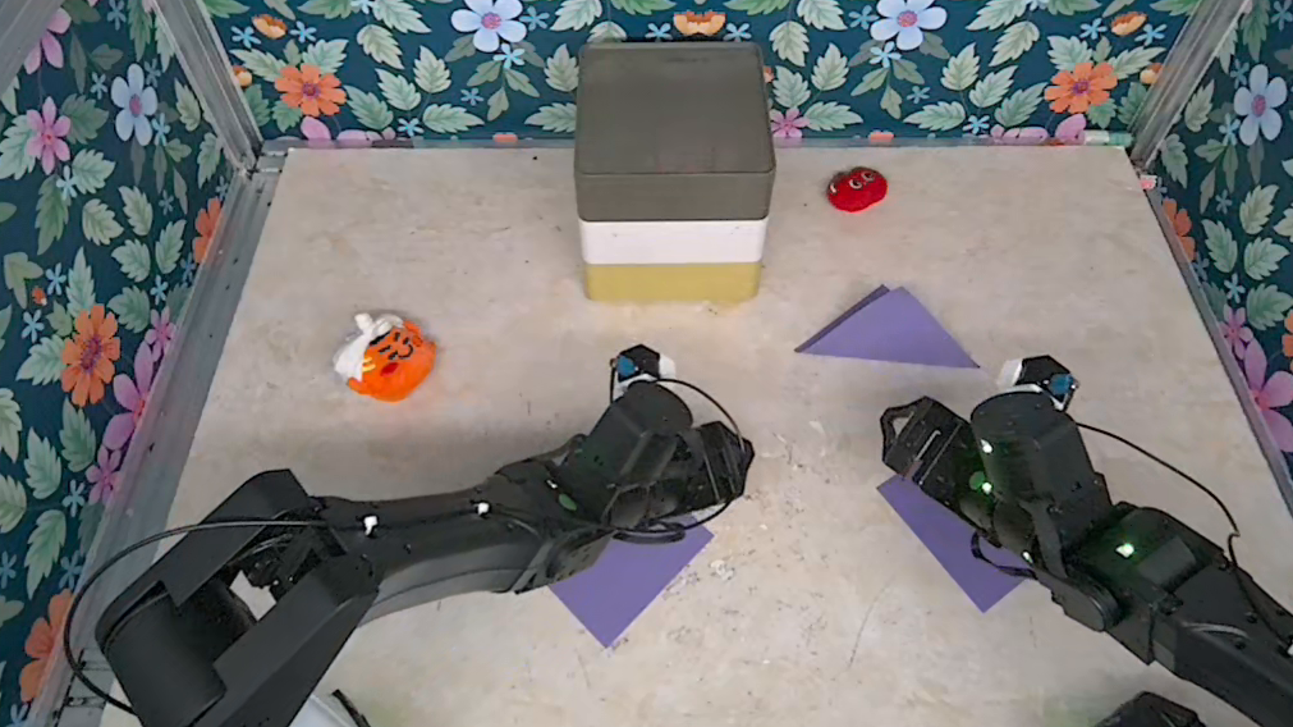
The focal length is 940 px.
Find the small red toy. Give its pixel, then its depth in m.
(854, 191), 1.138 m
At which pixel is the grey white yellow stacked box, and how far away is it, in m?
(677, 140), 1.189 m
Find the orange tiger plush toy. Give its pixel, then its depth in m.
(385, 357), 0.964 m
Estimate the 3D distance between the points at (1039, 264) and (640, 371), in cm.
56.6
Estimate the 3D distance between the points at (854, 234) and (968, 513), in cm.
46.7
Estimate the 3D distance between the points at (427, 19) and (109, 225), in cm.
41.3
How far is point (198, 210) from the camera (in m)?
1.18
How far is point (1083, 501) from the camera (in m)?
0.63
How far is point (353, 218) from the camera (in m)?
1.16
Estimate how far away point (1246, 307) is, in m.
1.06
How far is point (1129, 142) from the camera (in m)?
1.24
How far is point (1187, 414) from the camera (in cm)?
98.9
